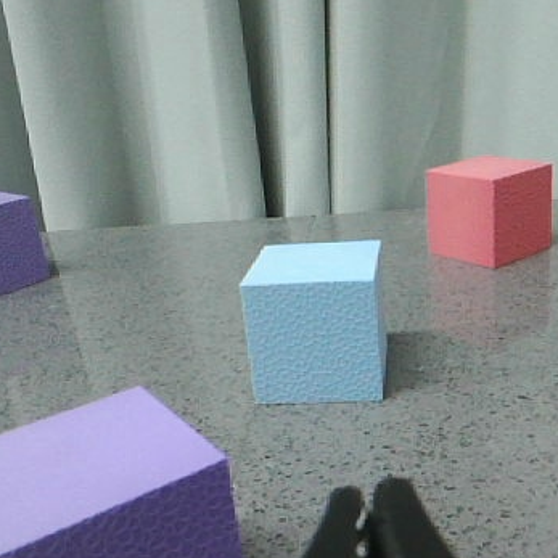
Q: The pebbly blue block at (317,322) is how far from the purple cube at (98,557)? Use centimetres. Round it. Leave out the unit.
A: 17
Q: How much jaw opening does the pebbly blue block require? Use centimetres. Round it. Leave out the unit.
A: 6
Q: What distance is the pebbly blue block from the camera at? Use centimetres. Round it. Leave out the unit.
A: 35
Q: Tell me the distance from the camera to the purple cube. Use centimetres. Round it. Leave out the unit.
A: 20
